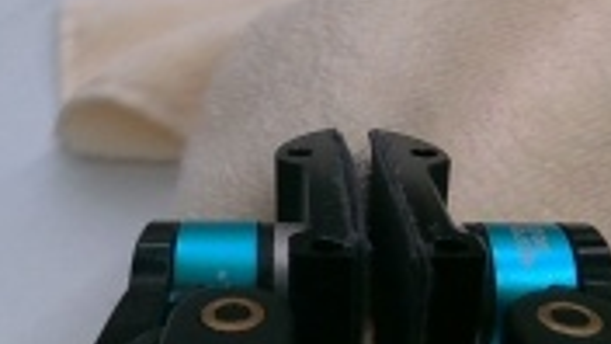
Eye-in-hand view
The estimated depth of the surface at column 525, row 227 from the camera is 8.7 cm.
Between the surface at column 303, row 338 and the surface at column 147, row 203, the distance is 17.4 cm.
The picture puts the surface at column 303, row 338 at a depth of 8.2 cm.
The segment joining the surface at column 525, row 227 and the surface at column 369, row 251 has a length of 1.9 cm.
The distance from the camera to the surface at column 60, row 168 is 25.5 cm.
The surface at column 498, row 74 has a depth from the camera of 15.5 cm.
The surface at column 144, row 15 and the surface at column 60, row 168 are 7.8 cm apart.
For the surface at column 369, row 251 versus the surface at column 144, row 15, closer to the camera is the surface at column 369, row 251.
